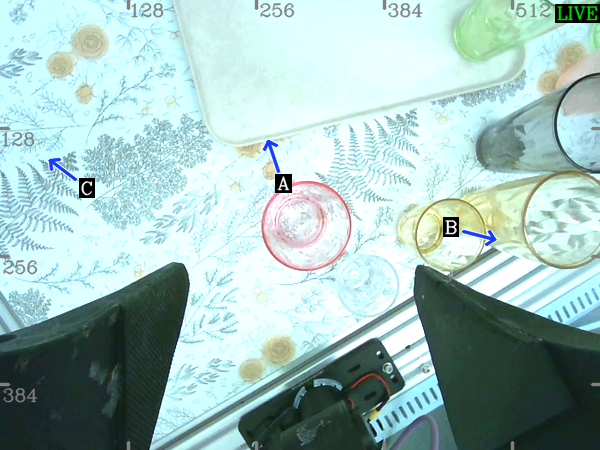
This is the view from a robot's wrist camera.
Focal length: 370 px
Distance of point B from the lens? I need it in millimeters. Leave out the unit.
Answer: 360
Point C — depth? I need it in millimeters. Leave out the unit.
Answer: 404
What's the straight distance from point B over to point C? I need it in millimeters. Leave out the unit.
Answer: 478
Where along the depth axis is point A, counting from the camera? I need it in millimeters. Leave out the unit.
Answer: 420
